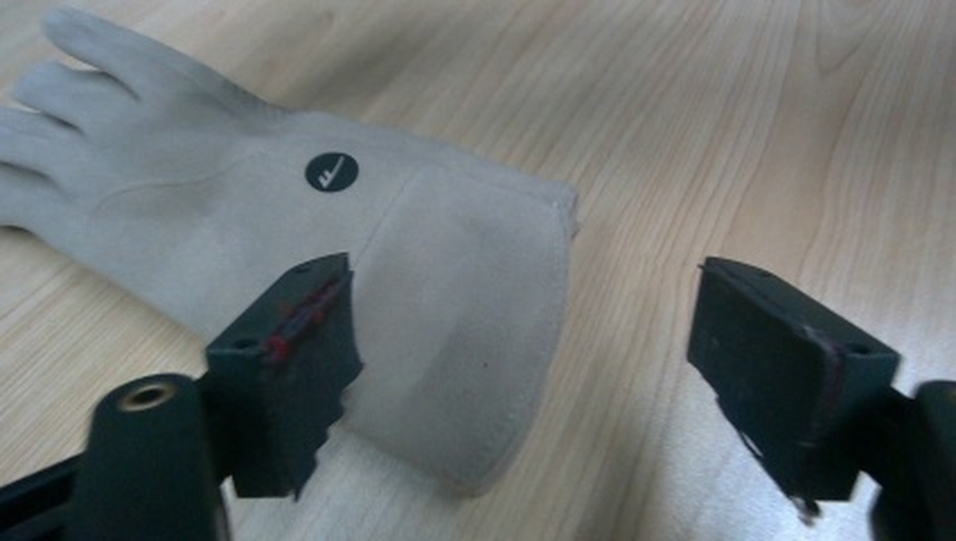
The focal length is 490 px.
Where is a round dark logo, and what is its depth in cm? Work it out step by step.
Position in the image: (332, 167)
Opposite edges: (305, 172), (357, 172)
Span in pixels = 357 - 305 = 52 px
Actual span ≈ 1.8 cm
Distance from the camera = focal length · actual span / span in pixels = 490 · 1.8 / 52 = 17.0 cm
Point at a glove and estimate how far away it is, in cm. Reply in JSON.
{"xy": [195, 185], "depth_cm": 16.7}
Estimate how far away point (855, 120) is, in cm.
16.7
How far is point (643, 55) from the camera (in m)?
0.20
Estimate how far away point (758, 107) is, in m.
0.18
